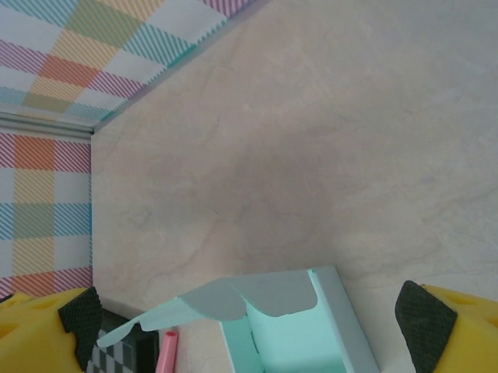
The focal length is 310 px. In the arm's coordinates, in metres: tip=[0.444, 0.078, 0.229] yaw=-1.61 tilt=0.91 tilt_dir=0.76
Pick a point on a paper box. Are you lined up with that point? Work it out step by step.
Paper box: at (289, 322)
Going straight down, the gripper lands at: (429, 251)
Offset right in the picture: about -0.145 m
Offset up in the picture: about -0.084 m
Picture right, in the arm's axes = (cos(yaw), sin(yaw)) = (cos(-1.61), sin(-1.61)) = (-0.039, -0.999)
Picture up, in the arm's axes = (-sin(yaw), cos(yaw)) = (0.999, -0.039)
Move = offset right * picture right + offset up * picture up = -0.145 * (-0.039, -0.999) + (-0.084) * (0.999, -0.039) = (-0.078, 0.148) m
New position = tip + move = (0.444, 0.078) + (-0.078, 0.148) = (0.366, 0.226) m
Distance to move = sqrt((-0.078)^2 + 0.148^2) = 0.167 m
Lined up (within 0.02 m)? 0.167 >= 0.02, so no
